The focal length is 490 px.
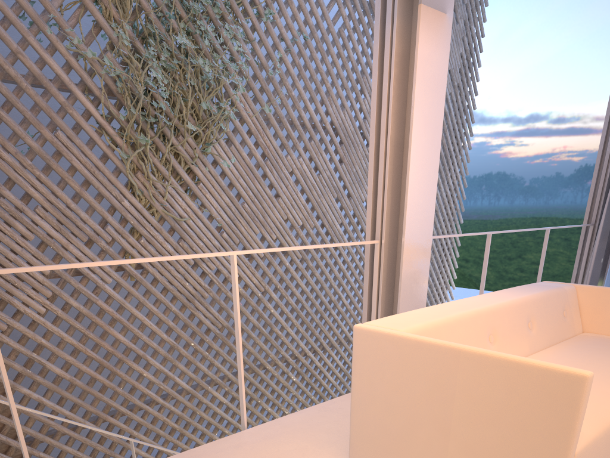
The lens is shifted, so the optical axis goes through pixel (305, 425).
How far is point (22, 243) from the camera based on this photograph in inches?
83.2

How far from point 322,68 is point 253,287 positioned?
1.45 meters

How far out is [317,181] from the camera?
3362 millimetres

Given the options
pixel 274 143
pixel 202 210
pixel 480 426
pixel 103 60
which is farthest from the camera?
pixel 274 143

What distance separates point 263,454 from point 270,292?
7.38 feet

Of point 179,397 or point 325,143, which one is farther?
point 325,143

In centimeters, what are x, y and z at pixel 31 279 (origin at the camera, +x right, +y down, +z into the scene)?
(-122, -65, 218)

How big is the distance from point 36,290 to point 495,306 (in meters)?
2.02

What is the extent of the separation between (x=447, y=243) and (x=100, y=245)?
3751 mm

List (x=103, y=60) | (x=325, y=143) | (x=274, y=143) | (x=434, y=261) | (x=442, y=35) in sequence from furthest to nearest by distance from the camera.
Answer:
(x=434, y=261) > (x=325, y=143) > (x=274, y=143) > (x=103, y=60) > (x=442, y=35)

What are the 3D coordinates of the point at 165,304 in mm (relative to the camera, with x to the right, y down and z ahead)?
(-776, -676, 2724)

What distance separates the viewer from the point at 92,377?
8.29 feet

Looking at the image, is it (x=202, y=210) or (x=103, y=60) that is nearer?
(x=103, y=60)

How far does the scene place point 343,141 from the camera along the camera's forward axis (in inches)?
136

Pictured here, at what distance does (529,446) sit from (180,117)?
256 cm

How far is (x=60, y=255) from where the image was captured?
7.42 feet

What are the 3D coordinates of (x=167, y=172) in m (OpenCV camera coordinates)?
(-0.71, -1.31, 2.52)

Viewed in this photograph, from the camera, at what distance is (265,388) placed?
362 centimetres

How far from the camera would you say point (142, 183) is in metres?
2.46

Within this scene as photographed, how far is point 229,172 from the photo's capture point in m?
2.80

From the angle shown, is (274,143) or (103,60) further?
(274,143)

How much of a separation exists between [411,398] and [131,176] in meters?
2.08

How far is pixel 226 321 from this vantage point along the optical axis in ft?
10.1
